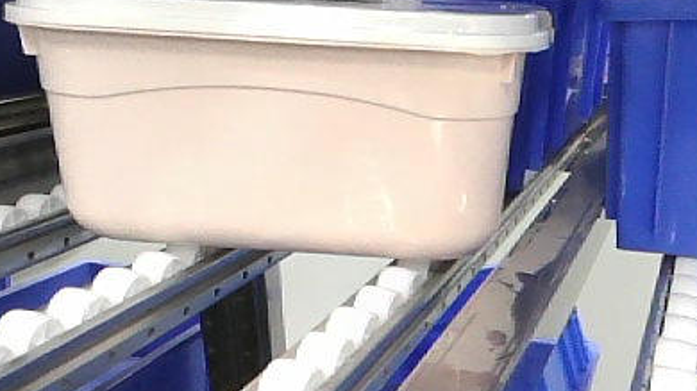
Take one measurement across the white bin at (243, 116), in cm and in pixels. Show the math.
Actual span ≈ 27.1 cm
Opposite edges: (48, 104), (510, 134)
Apparent span = √((510 - 48)² + (134 - 104)²) = 463 px
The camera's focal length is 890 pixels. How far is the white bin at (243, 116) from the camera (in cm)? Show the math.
Depth = focal length · actual span / apparent span = 890 · 27.1 / 463 = 52.1 cm
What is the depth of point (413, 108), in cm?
50.0
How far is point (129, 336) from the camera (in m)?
0.492
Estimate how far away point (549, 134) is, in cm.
78.0
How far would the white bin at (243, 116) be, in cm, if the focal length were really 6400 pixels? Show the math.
Depth = focal length · actual span / apparent span = 6400 · 27.1 / 463 = 374.6 cm
